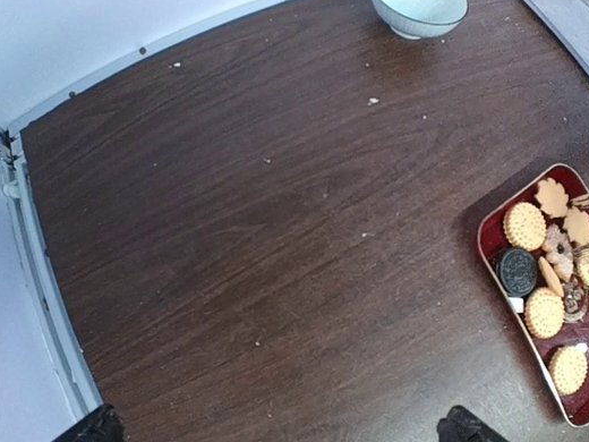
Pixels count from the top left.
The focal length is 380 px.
Would packing the flower-shaped cookie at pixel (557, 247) away shrink the tally of items right of the gripper in the camera's view? yes
Pushing it toward the image centre, which direction does the flower-shaped cookie go: right or left? left
